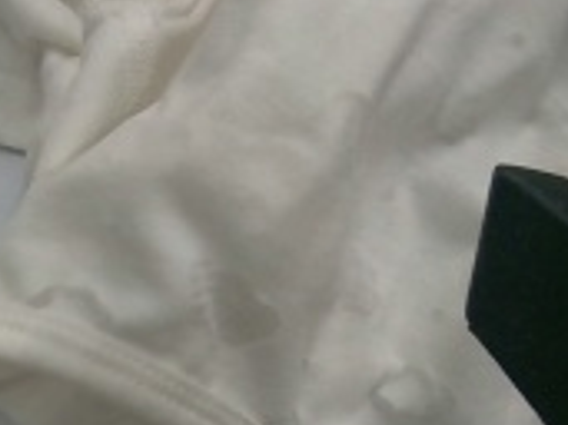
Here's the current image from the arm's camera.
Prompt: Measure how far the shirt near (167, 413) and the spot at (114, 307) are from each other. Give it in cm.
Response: Straight line: 2.5cm.

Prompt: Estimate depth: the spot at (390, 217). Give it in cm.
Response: Depth: 17.2cm.

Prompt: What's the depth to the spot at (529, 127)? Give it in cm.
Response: Roughly 18.1cm from the viewpoint.

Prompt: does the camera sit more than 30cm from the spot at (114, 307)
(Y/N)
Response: N.

